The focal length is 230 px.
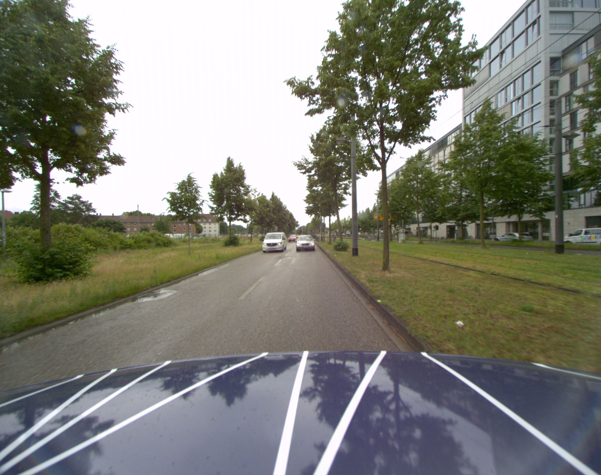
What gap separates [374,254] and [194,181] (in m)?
14.9

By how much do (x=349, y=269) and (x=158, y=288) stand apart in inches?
271

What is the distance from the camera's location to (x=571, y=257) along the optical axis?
39.0ft

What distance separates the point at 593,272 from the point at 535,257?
16.9ft

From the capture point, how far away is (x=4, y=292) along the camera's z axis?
7405mm

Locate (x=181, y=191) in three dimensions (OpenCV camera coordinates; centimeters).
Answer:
(-911, -358, 1791)

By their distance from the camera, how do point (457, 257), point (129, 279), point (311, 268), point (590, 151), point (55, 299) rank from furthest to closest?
point (590, 151)
point (457, 257)
point (311, 268)
point (129, 279)
point (55, 299)

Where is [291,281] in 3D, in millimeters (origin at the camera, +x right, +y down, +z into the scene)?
(-300, 1579, 8333)

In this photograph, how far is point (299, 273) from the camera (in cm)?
981

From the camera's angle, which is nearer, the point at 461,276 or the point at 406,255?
the point at 461,276

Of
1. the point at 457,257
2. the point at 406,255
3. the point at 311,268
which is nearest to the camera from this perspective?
the point at 311,268

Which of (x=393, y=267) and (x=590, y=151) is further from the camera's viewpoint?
(x=590, y=151)

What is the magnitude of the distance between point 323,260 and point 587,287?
10.4 metres

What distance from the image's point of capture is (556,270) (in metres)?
8.33

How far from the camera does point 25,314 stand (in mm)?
4609

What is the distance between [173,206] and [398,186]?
24.7m

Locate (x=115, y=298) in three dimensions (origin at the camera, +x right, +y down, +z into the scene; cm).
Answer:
(-488, 162, 623)

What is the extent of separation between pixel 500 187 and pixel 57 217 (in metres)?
108

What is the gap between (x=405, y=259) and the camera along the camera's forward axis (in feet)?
41.8

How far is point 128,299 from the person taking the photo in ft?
21.2

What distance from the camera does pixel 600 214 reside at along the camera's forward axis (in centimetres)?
2923

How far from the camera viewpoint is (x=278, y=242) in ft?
69.0
